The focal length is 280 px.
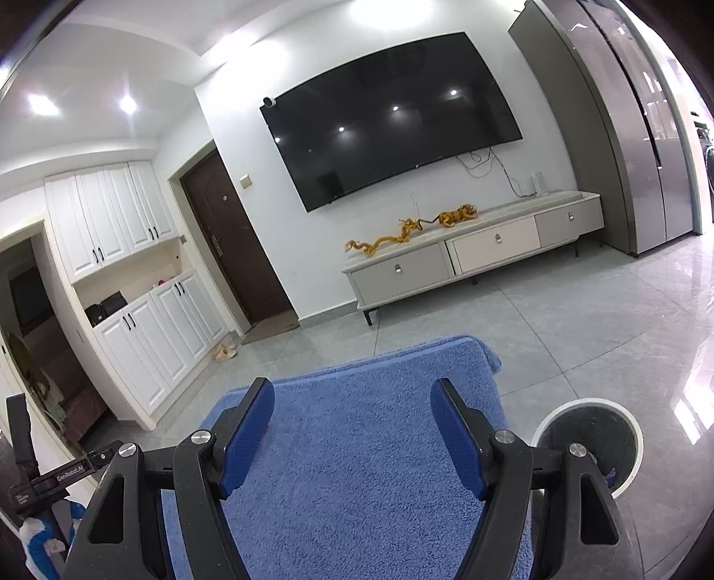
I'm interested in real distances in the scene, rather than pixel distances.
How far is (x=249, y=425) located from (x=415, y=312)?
64.91 inches

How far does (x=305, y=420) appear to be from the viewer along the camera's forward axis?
0.436 metres

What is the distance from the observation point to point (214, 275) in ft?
8.776

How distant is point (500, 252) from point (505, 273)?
23.0cm

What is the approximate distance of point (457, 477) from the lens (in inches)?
9.45

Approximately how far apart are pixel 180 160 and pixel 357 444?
3.010 m

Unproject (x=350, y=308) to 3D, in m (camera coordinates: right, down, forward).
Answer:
(-0.021, -0.018, 2.063)

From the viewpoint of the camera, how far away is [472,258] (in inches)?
59.01

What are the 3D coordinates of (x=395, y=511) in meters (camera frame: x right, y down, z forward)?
(0.045, 0.213, 0.232)

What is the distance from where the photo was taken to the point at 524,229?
135.2 centimetres

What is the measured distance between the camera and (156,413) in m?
1.698

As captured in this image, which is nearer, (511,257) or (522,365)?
(522,365)

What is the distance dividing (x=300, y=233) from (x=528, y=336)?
156.4 centimetres

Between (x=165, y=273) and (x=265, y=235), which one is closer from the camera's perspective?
(x=265, y=235)

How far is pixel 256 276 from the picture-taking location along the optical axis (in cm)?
274.7

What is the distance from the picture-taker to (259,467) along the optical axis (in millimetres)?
366

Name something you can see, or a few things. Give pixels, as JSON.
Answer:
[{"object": "bin", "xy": [585, 442]}]

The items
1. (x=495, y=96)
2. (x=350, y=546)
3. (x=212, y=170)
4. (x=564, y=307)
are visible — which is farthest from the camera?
(x=212, y=170)
